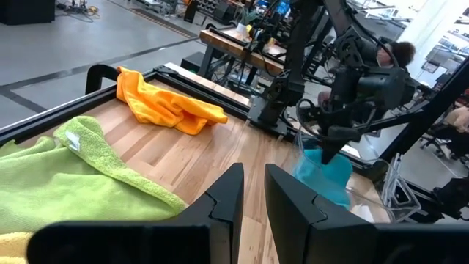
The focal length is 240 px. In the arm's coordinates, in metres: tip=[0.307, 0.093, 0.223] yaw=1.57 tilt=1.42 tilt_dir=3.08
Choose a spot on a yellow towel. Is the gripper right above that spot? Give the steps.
Yellow towel: pixel (13, 241)
Going straight down, the gripper lands: below the image
Error right in the image ≈ -0.166 m
Error up in the image ≈ 0.066 m
Image right, in the arm's axes = (cos(yaw), sin(yaw)) = (cos(1.57), sin(1.57)) = (0.001, 1.000)
Image up, in the arm's axes = (-sin(yaw), cos(yaw)) = (-1.000, 0.001)
Move = error right × image right + error up × image up = -0.166 × (0.001, 1.000) + 0.066 × (-1.000, 0.001) = (-0.066, -0.166) m
New position = tip + move = (0.307, 0.093) + (-0.066, -0.166) = (0.241, -0.073) m
Length of the move = √((-0.066)² + (-0.166)²) = 0.179 m
Lined up (within 0.02 m)? 0.179 ≥ 0.02, so no
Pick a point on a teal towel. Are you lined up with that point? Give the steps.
Teal towel: pixel (325, 177)
Going straight down, the gripper lands: below the image
Error right in the image ≈ 0.252 m
Error up in the image ≈ 0.297 m
Image right, in the arm's axes = (cos(yaw), sin(yaw)) = (cos(1.57), sin(1.57)) = (0.001, 1.000)
Image up, in the arm's axes = (-sin(yaw), cos(yaw)) = (-1.000, 0.001)
Move = error right × image right + error up × image up = 0.252 × (0.001, 1.000) + 0.297 × (-1.000, 0.001) = (-0.297, 0.252) m
New position = tip + move = (0.307, 0.093) + (-0.297, 0.252) = (0.010, 0.345) m
Length of the move = √((-0.297)² + 0.252²) = 0.390 m
Lined up (within 0.02 m)? 0.390 ≥ 0.02, so no
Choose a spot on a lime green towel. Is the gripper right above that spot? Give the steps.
Lime green towel: pixel (69, 182)
Going straight down, the gripper lands: below the image
Error right in the image ≈ -0.166 m
Error up in the image ≈ 0.155 m
Image right, in the arm's axes = (cos(yaw), sin(yaw)) = (cos(1.57), sin(1.57)) = (0.001, 1.000)
Image up, in the arm's axes = (-sin(yaw), cos(yaw)) = (-1.000, 0.001)
Move = error right × image right + error up × image up = -0.166 × (0.001, 1.000) + 0.155 × (-1.000, 0.001) = (-0.155, -0.166) m
New position = tip + move = (0.307, 0.093) + (-0.155, -0.166) = (0.152, -0.073) m
Length of the move = √((-0.155)² + (-0.166)²) = 0.227 m
Lined up (within 0.02 m)? 0.227 ≥ 0.02, so no
